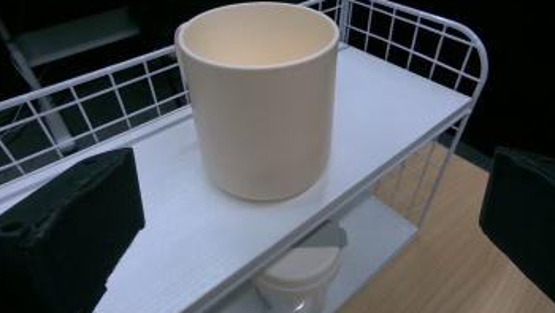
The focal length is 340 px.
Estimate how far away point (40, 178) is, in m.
0.22
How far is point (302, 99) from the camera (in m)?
0.16
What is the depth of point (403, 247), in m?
0.41
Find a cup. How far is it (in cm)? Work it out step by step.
Location: (257, 48)
Edges: (256, 3), (256, 199)
Size in pixels = 199 − 3 = 196 px
Actual size ≈ 11.6 cm
Distance = focal length × actual size ÷ size in pixels = 340 × 11.6 ÷ 196 = 20.1 cm
